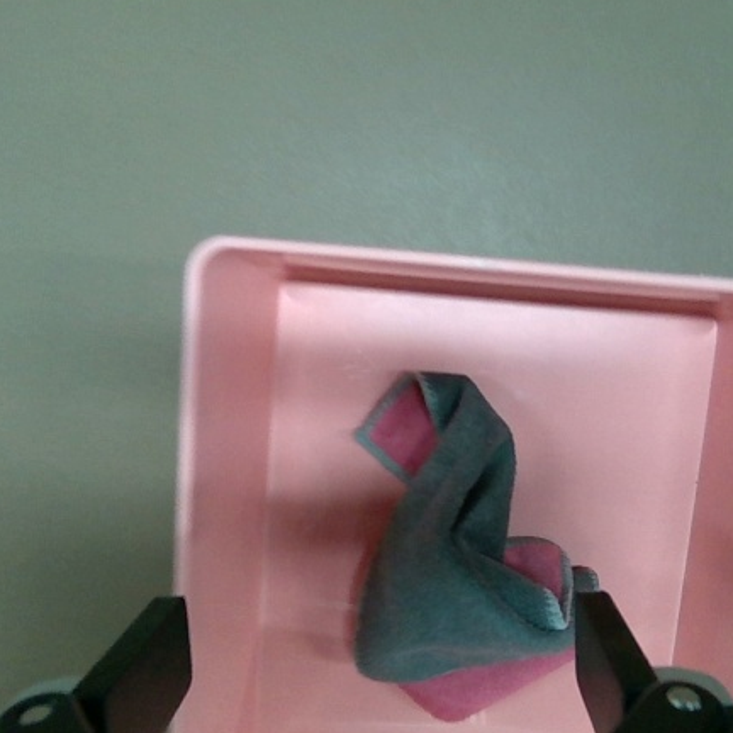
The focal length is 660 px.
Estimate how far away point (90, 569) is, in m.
0.342
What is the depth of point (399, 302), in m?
0.326
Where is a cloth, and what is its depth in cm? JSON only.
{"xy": [448, 548], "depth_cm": 30.1}
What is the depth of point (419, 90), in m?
0.320
